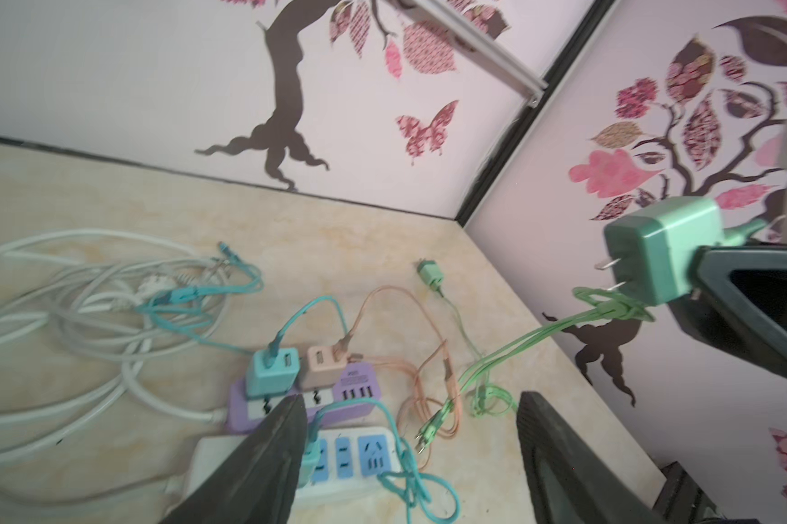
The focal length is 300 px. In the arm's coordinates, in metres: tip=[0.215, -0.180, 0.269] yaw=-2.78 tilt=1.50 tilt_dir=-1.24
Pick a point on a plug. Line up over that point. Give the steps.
Plug: pixel (321, 373)
Spot straight below the gripper: below the image
Offset right in the image: about 0.001 m
Offset up in the image: about 0.143 m
Image right, in the arm's axes = (cos(yaw), sin(yaw)) = (cos(-2.78), sin(-2.78)) = (-0.935, -0.354)
Image up, in the arm's axes = (-sin(yaw), cos(yaw)) = (0.354, -0.935)
Move = offset right * image right + offset up * image up = 0.001 * (-0.935, -0.354) + 0.143 * (0.354, -0.935) = (0.050, -0.134) m
Goal = tip + move = (0.215, -0.180) + (0.050, -0.134) = (0.265, -0.314) m
Distance to move = sqrt(0.050^2 + (-0.134)^2) = 0.143 m
Already lined up (within 0.02 m)? 0.143 >= 0.02, so no
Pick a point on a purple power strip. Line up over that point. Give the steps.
Purple power strip: pixel (357, 384)
Spot straight below the gripper: below the image
Offset right in the image: about 0.052 m
Offset up in the image: about 0.171 m
Image right, in the arm's axes = (cos(yaw), sin(yaw)) = (cos(-2.78), sin(-2.78)) = (-0.935, -0.354)
Image up, in the arm's axes = (-sin(yaw), cos(yaw)) = (0.354, -0.935)
Move = offset right * image right + offset up * image up = 0.052 * (-0.935, -0.354) + 0.171 * (0.354, -0.935) = (0.012, -0.178) m
Goal = tip + move = (0.215, -0.180) + (0.012, -0.178) = (0.227, -0.358) m
Distance to move = sqrt(0.012^2 + (-0.178)^2) = 0.178 m
Already lined up (within 0.02 m)? 0.178 >= 0.02, so no
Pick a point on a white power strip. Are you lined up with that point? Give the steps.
White power strip: pixel (357, 451)
Spot straight below the gripper: below the image
Offset right in the image: about 0.063 m
Offset up in the image: about 0.107 m
Image right, in the arm's axes = (cos(yaw), sin(yaw)) = (cos(-2.78), sin(-2.78)) = (-0.935, -0.354)
Image up, in the arm's axes = (-sin(yaw), cos(yaw)) = (0.354, -0.935)
Move = offset right * image right + offset up * image up = 0.063 * (-0.935, -0.354) + 0.107 * (0.354, -0.935) = (-0.021, -0.122) m
Goal = tip + move = (0.215, -0.180) + (-0.021, -0.122) = (0.194, -0.302) m
Distance to move = sqrt((-0.021)^2 + (-0.122)^2) = 0.124 m
Lined up (within 0.02 m)? 0.124 >= 0.02, so no
